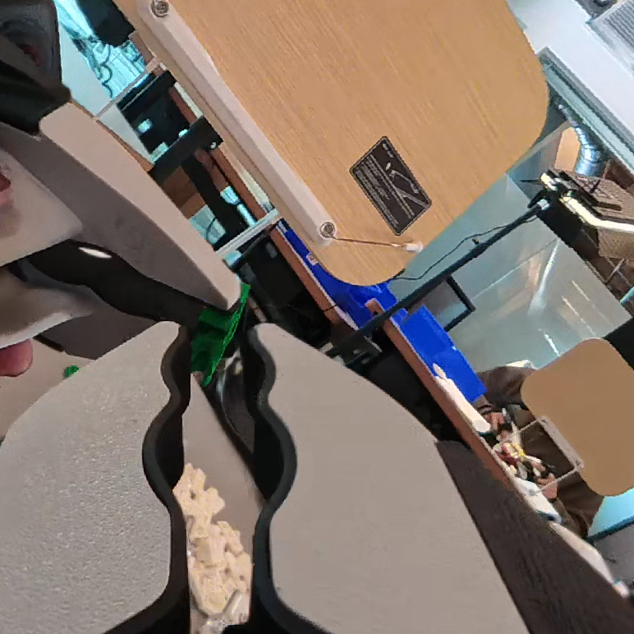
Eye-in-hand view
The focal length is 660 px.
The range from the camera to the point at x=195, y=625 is 32 centimetres.
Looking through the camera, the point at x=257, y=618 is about 7 centimetres away.
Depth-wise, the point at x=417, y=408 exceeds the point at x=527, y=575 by 173 centimetres.
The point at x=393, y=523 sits 8 centimetres from the camera.
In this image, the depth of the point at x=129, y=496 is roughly 8 centimetres.
